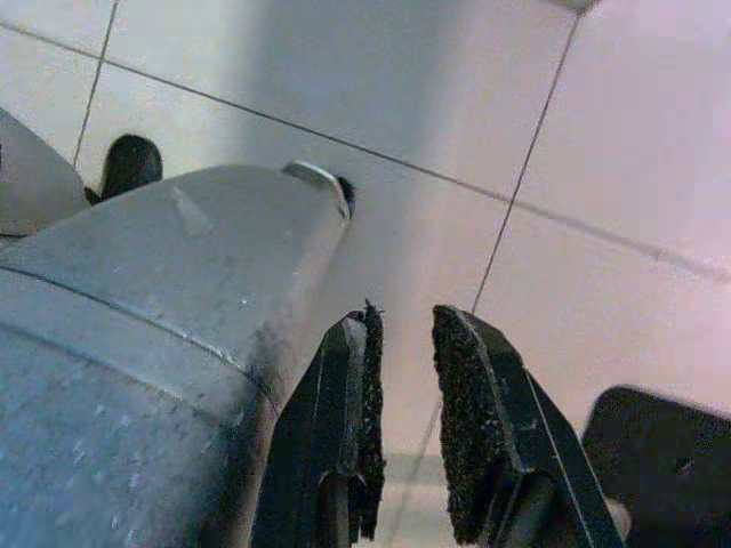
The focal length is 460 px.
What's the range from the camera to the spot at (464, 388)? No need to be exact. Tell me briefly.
The depth is 9 cm.
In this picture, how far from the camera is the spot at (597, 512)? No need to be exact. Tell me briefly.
Close to 6 cm.
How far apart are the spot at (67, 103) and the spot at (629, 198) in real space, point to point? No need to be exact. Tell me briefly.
Somewhere around 77 cm.
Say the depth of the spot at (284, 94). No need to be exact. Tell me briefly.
About 61 cm.
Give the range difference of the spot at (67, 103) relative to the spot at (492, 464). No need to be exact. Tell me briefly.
Something like 53 cm.
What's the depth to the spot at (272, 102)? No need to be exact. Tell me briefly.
That's 61 cm.
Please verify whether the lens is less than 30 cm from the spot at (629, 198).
No.
